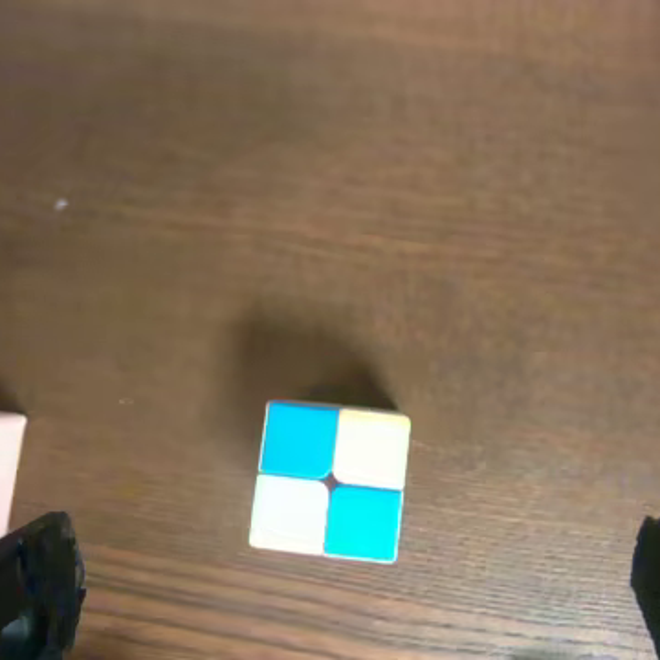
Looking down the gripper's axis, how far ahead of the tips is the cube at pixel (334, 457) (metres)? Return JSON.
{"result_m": 0.094}
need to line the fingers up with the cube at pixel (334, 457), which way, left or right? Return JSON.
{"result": "left"}
